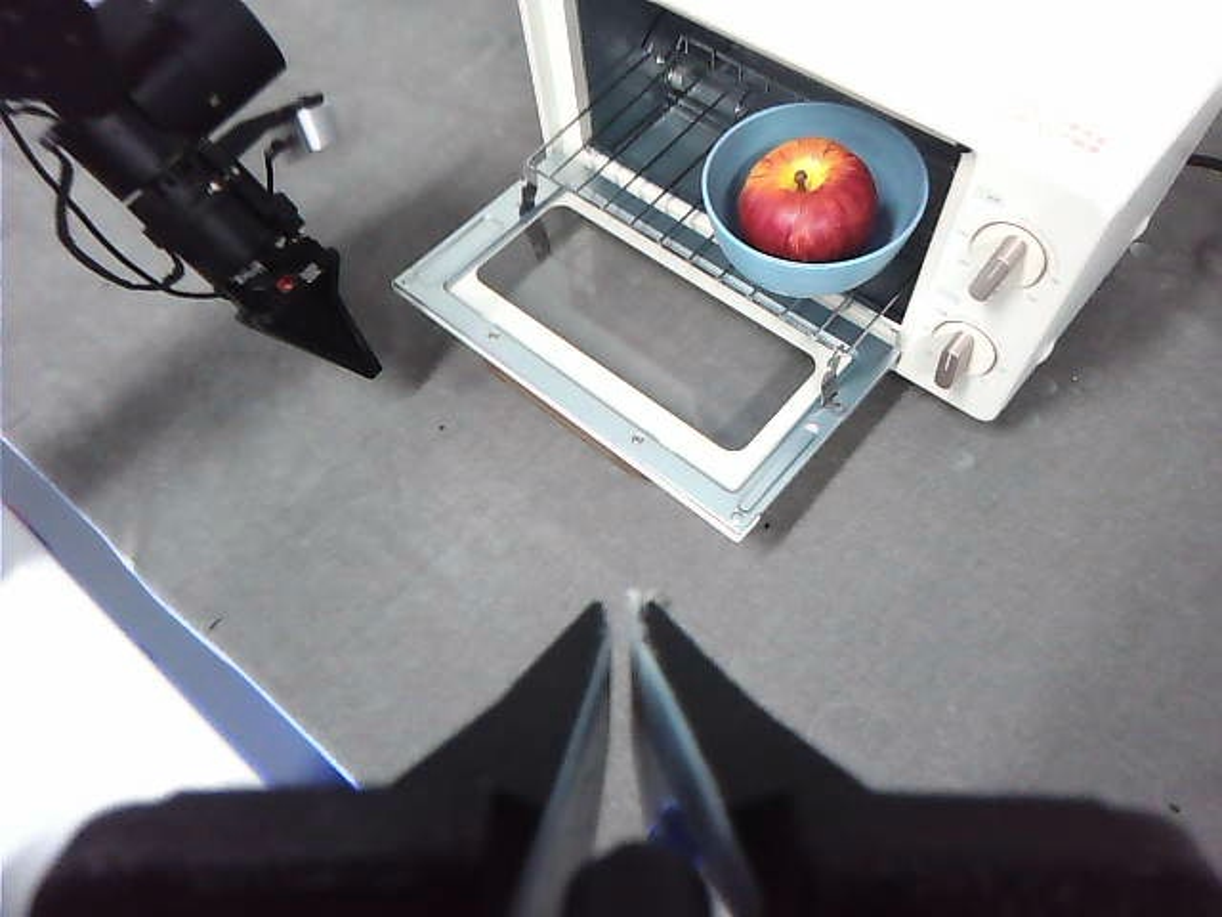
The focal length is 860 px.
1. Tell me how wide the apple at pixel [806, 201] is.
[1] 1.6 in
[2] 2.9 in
2
